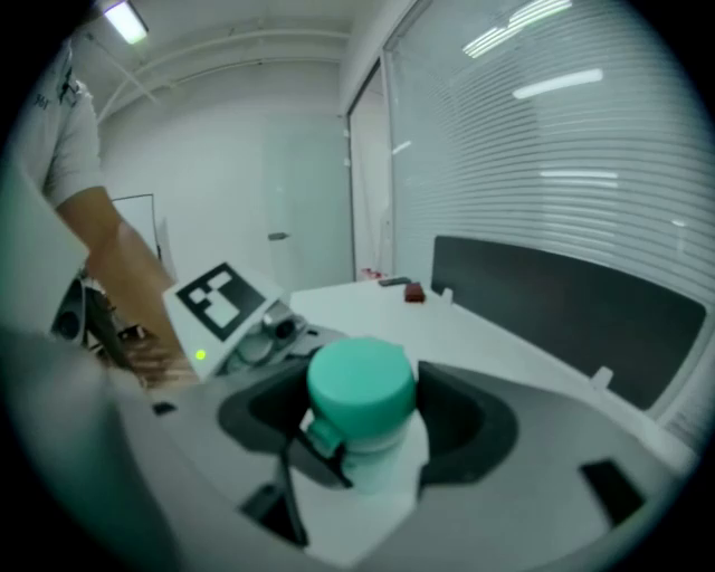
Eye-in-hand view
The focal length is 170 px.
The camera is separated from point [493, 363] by 12.3 in.
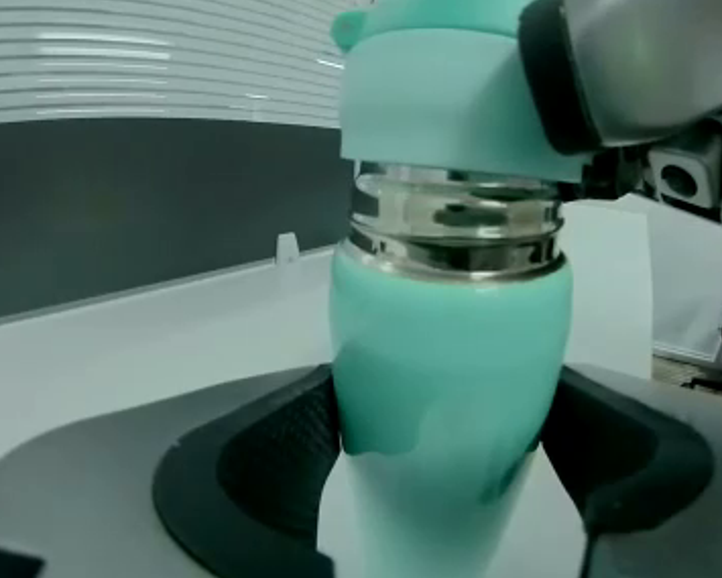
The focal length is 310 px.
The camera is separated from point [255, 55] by 17.5 in.
